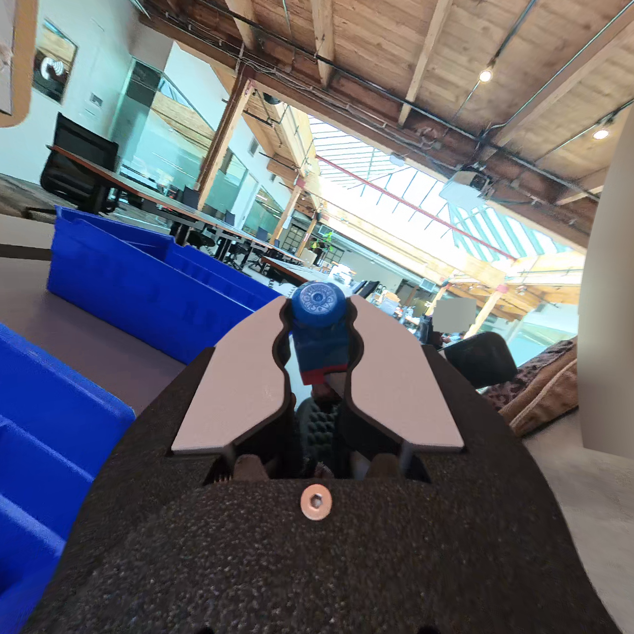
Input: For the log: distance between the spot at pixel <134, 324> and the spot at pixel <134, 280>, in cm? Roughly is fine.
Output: 5 centimetres.
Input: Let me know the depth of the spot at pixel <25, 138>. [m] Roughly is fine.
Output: 3.58 metres.
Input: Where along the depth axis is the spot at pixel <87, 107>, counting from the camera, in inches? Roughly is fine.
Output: 160 inches.
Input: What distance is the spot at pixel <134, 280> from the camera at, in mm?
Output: 303 millimetres.
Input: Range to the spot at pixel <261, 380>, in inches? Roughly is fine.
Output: 3 inches.
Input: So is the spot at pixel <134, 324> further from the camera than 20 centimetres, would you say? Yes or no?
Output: Yes.
